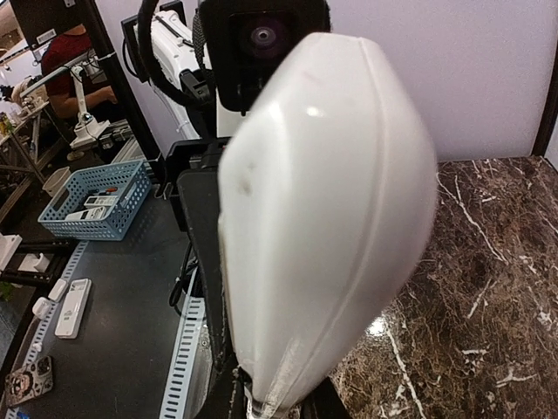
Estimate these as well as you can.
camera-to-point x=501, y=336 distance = 0.3 m
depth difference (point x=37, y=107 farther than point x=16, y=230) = 0.3 m
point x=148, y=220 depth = 0.7 m
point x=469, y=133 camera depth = 0.6 m
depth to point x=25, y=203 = 2.4 m
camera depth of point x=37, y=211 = 2.2 m
